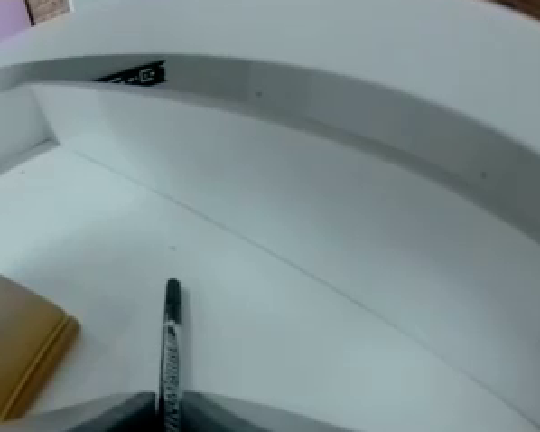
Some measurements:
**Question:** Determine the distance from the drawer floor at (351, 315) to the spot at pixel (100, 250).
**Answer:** 153 millimeters

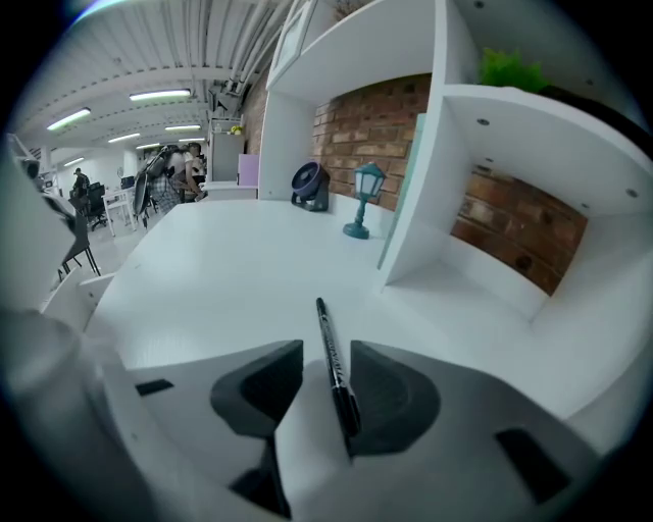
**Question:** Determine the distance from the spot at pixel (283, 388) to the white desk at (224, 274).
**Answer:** 159 millimeters

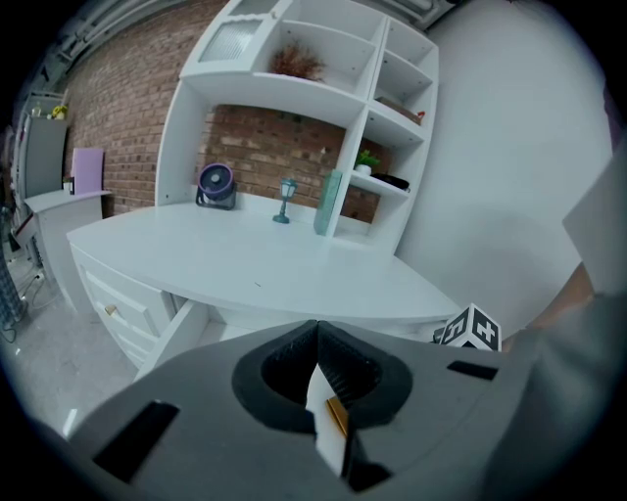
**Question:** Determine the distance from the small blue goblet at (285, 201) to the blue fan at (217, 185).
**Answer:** 301 millimeters

